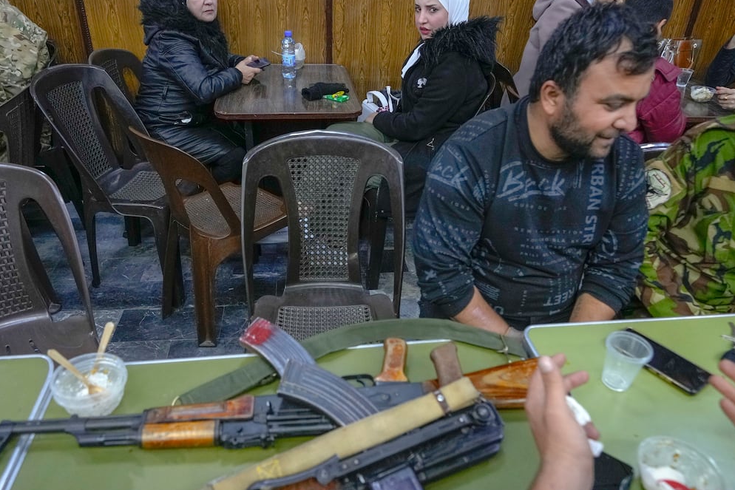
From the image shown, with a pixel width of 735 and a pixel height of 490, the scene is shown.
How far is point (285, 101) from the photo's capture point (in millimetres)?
3382

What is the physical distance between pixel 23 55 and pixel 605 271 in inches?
156

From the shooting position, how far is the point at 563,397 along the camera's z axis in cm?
94

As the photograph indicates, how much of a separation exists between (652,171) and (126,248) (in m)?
3.43

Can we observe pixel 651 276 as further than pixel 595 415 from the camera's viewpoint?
Yes

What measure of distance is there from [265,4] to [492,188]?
11.5 feet

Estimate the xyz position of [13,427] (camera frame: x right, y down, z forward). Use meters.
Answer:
(-0.78, 0.40, 1.08)

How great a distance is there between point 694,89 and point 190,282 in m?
3.92

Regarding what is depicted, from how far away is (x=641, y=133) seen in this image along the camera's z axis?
297 centimetres

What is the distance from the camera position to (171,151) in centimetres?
242

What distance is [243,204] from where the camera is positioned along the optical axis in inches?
80.2

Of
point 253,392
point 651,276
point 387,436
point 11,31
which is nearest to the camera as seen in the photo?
point 387,436

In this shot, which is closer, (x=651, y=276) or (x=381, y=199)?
(x=651, y=276)

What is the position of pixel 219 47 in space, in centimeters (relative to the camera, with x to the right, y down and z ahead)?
(-112, -149, 371)

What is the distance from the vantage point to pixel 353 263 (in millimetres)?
2224

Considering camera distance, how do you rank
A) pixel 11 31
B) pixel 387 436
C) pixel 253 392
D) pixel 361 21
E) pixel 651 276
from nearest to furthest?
pixel 387 436
pixel 253 392
pixel 651 276
pixel 11 31
pixel 361 21

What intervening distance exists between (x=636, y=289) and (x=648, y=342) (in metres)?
0.84

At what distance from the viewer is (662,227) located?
210 centimetres

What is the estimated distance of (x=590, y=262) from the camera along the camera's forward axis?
197cm

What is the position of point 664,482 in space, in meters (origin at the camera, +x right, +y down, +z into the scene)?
(0.60, 0.49, 1.03)

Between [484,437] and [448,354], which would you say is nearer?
[484,437]

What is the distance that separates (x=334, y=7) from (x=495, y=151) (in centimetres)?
333

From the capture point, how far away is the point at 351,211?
7.02 ft
